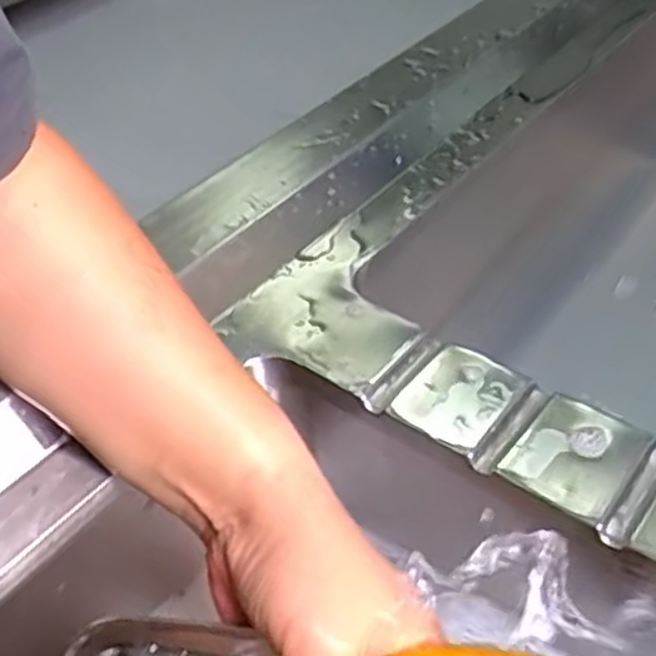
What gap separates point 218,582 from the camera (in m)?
0.306

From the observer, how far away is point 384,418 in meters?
0.355

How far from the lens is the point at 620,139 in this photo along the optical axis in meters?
0.676

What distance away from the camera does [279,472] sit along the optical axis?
299mm

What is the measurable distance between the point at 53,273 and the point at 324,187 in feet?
0.611

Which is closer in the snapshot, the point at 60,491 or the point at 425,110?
the point at 60,491

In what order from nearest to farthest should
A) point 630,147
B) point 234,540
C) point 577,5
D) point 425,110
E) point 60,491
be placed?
1. point 234,540
2. point 60,491
3. point 425,110
4. point 577,5
5. point 630,147

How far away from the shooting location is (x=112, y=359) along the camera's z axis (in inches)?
12.09

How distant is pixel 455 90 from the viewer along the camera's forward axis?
517 millimetres

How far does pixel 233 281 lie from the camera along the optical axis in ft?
1.338

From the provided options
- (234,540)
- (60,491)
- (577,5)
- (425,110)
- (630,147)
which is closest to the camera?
(234,540)

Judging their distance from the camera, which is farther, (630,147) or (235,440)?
(630,147)

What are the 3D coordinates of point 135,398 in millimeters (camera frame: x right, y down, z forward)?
(-71, 26, 305)

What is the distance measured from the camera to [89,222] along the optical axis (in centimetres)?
32.0

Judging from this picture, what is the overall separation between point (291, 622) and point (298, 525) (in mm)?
34

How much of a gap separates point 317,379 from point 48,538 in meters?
0.128

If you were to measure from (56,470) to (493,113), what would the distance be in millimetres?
348

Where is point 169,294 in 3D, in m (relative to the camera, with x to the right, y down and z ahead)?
(-0.062, -0.013, 0.324)

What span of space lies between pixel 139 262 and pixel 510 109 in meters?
0.306

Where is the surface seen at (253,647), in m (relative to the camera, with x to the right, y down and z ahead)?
(-0.027, 0.114, 0.299)

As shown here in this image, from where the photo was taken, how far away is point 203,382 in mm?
310

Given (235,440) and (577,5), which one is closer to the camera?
(235,440)

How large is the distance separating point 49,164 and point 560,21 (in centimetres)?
42.6
